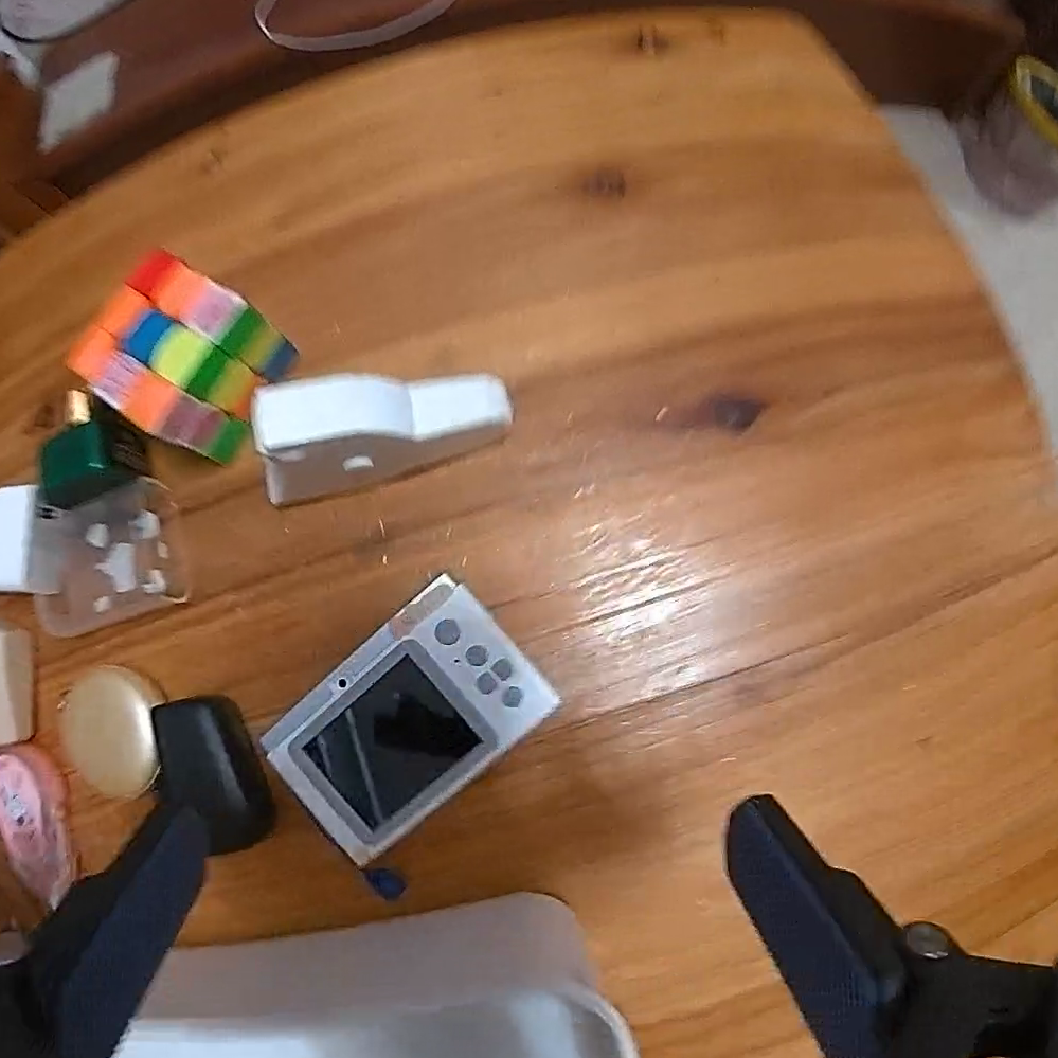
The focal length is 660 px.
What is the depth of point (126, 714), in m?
0.223
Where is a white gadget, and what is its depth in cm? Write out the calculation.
Pixel: (437, 695)
Opposite edges: (350, 655), (461, 787)
Span in pixels = √((461 - 350)² + (787 - 655)²) = 172 px
Real span ≈ 5.5 cm
Depth = focal length · real span / span in pixels = 660 · 5.5 / 172 = 21.1 cm
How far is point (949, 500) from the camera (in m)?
0.209
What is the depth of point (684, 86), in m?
0.221
